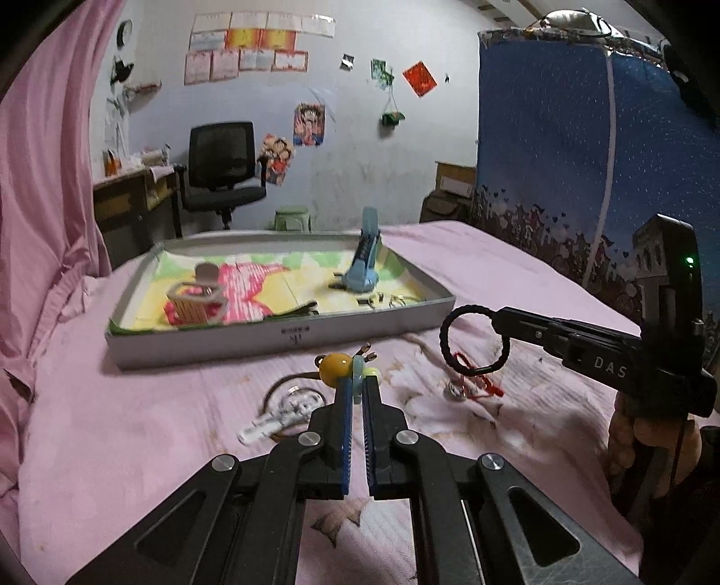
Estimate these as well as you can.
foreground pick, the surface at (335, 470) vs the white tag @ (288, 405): The surface at (335, 470)
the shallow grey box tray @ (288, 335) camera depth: 22.0 centimetres
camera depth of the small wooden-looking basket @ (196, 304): 22.4 centimetres
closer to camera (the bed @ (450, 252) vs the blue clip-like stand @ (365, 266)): The blue clip-like stand
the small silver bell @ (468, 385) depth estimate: 21.4 centimetres
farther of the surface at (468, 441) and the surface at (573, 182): The surface at (573, 182)
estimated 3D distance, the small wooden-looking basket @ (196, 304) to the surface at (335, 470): 21.7 centimetres
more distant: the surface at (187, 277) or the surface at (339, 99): The surface at (339, 99)
